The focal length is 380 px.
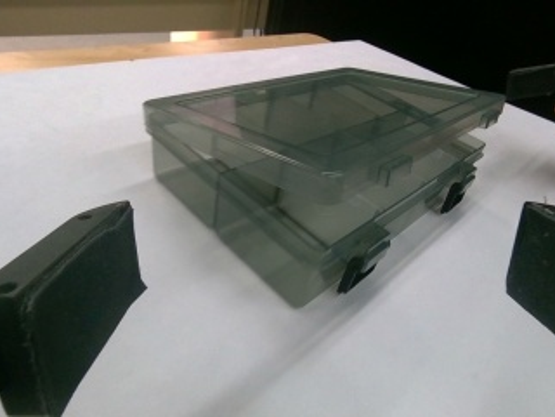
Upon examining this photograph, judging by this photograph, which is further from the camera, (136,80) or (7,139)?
(136,80)

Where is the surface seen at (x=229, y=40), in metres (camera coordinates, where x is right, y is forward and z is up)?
(-0.071, 0.557, 0.248)

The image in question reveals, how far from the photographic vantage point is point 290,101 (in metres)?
0.28

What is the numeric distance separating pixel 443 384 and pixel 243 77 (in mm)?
334

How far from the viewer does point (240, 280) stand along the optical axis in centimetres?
18.7

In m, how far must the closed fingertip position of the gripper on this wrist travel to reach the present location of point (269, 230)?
0.06

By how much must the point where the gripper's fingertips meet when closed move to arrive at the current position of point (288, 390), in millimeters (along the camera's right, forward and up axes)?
(-7, 37, -70)

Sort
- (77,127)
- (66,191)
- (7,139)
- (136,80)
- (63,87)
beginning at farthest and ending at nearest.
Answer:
(136,80)
(63,87)
(77,127)
(7,139)
(66,191)

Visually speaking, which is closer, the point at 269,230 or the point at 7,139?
the point at 269,230

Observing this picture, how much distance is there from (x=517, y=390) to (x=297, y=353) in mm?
102

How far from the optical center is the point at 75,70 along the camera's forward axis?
33.3cm

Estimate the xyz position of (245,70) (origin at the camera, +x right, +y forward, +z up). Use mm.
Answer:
(-35, 413, 151)

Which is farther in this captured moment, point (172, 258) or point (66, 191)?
point (66, 191)

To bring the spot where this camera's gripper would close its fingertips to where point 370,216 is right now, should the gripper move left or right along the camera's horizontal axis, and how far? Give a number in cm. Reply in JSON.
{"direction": "right", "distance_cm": 3.2}

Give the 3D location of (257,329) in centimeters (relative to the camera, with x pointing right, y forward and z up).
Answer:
(-0.9, 16.8, -5.4)

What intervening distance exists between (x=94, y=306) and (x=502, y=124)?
475 millimetres

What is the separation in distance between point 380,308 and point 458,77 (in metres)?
1.00

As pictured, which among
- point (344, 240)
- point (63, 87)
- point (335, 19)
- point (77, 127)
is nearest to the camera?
point (344, 240)

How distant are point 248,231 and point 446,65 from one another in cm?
104.4

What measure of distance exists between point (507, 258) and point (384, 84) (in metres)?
0.16

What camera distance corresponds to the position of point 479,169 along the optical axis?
0.33 m

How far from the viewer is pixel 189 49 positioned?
500 millimetres

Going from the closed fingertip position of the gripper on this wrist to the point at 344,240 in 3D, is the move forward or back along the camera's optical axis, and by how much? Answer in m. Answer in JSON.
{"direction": "forward", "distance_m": 0.053}

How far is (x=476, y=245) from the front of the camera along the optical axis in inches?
9.65

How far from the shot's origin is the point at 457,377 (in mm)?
166

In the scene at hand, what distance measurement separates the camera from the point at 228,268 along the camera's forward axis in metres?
0.19

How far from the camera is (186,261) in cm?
19.0
